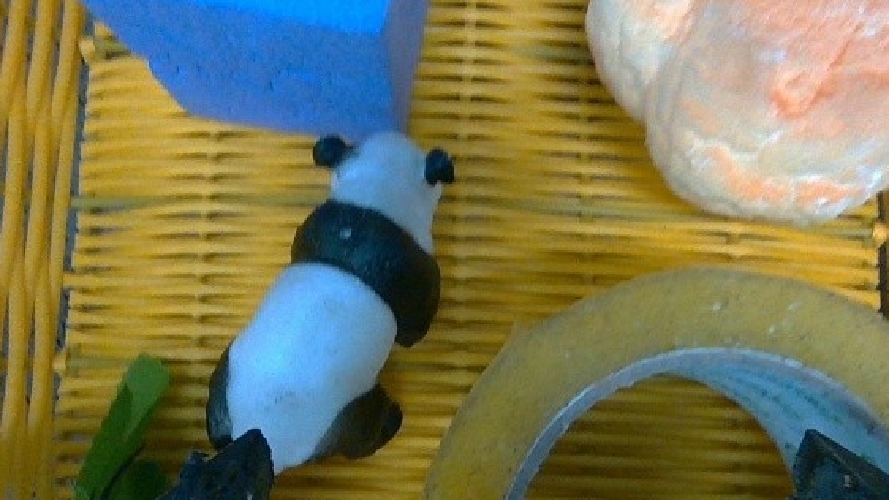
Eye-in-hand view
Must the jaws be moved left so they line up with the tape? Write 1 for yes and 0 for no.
0
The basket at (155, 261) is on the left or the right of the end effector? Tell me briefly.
The basket? left.
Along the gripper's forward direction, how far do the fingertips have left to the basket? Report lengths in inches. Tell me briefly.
About 3.0 inches, forward only.
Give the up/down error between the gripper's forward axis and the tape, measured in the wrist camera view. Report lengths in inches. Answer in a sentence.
Nudge it 0.3 inches up.
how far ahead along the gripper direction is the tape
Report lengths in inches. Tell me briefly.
Approx. 0.7 inches.
